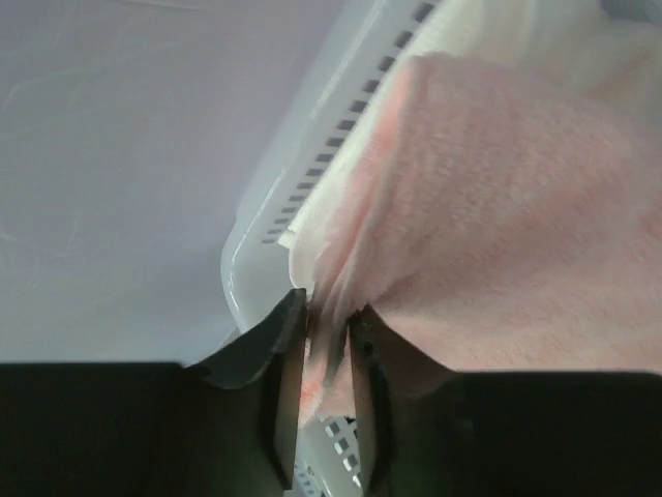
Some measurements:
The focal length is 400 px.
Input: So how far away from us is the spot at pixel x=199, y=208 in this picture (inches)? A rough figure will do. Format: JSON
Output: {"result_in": 8}
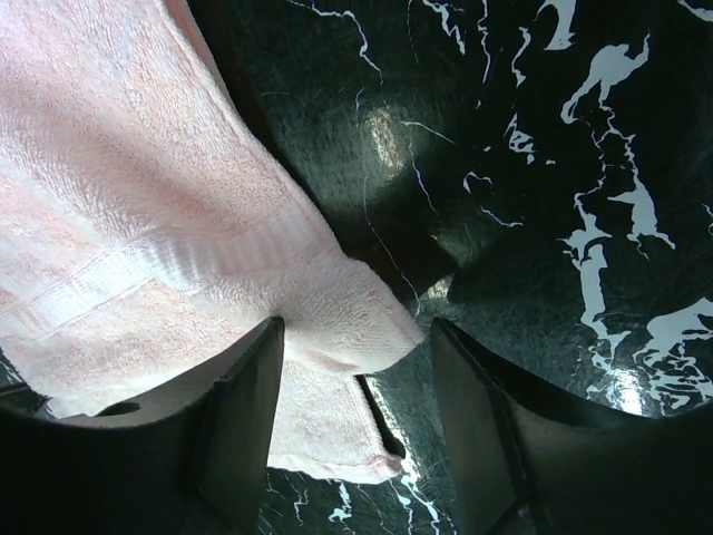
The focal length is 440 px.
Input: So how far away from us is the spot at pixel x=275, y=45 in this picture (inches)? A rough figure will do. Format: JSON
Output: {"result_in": 5}
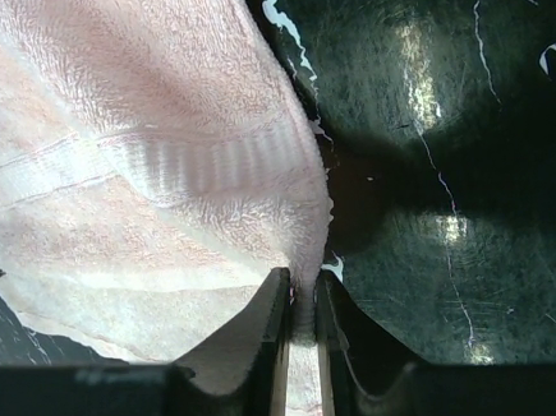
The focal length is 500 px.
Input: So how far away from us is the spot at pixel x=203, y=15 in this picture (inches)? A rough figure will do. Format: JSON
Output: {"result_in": 6}
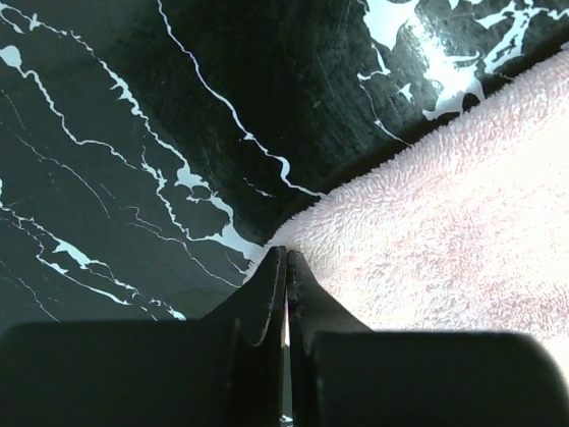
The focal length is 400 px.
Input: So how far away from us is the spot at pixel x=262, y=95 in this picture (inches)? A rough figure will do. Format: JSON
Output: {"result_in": 5}
